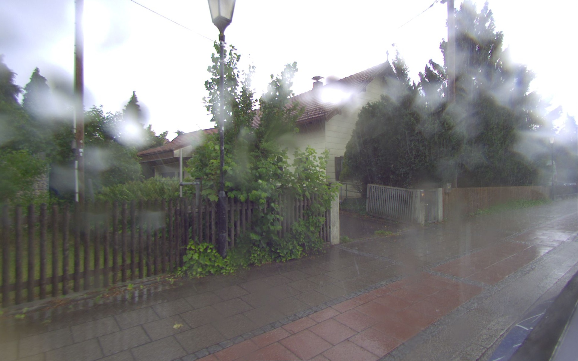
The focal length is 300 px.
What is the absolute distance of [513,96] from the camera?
14.9m

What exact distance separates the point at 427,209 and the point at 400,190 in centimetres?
94

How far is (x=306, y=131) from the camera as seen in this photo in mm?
14484

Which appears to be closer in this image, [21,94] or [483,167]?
[483,167]

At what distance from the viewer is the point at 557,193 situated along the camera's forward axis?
1948cm

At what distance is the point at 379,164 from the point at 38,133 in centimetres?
1091

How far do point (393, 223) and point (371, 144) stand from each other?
8.81ft

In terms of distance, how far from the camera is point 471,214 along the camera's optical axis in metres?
11.1

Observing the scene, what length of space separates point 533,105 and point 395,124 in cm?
1060

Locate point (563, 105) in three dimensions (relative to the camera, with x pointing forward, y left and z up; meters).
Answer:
(13.66, -12.72, 3.15)

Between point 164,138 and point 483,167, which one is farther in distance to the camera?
point 164,138

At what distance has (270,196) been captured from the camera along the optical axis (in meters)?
5.22

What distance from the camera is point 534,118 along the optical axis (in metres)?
15.3

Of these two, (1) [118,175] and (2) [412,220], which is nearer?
(2) [412,220]

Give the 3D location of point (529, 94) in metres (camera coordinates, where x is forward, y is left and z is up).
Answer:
(15.48, -12.64, 4.13)

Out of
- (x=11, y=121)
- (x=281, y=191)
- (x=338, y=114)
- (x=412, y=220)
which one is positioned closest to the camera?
(x=281, y=191)

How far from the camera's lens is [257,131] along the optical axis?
18.7 feet

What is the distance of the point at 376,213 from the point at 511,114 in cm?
1198

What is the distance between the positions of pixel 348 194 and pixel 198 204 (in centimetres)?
1092

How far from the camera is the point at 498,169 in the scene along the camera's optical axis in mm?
14731

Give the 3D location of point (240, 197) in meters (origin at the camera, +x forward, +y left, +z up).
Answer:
(4.50, 0.67, -0.30)

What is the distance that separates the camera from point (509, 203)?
13.6 m

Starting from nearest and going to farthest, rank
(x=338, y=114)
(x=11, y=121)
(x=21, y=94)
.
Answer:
(x=11, y=121) → (x=338, y=114) → (x=21, y=94)
